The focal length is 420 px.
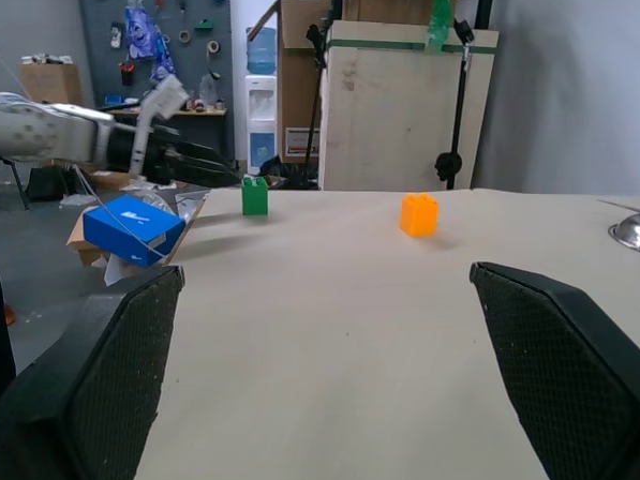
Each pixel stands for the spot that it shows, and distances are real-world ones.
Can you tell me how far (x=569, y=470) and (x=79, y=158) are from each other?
0.46 metres

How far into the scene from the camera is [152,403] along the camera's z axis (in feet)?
0.26

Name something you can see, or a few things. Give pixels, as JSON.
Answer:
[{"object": "blue box", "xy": [133, 225]}]

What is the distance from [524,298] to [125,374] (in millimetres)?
74

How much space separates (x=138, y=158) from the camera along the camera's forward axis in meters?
0.43

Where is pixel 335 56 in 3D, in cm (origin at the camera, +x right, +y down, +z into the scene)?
(4.0, -50.8, 116.5)

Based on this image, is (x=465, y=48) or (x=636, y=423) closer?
(x=636, y=423)

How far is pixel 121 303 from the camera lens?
0.07 meters

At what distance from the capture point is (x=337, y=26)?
1.12 metres

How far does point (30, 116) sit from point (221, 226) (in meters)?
0.22

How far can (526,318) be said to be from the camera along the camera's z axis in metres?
0.08

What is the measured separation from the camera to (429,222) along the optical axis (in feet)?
1.60

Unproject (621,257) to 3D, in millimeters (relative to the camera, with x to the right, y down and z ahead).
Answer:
(323, 19, 455)

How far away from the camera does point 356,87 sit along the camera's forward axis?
1204mm

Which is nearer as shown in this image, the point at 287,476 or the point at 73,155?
the point at 287,476

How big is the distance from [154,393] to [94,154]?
1.350 ft

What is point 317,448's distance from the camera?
0.21 meters

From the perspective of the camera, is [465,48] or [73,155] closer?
[73,155]
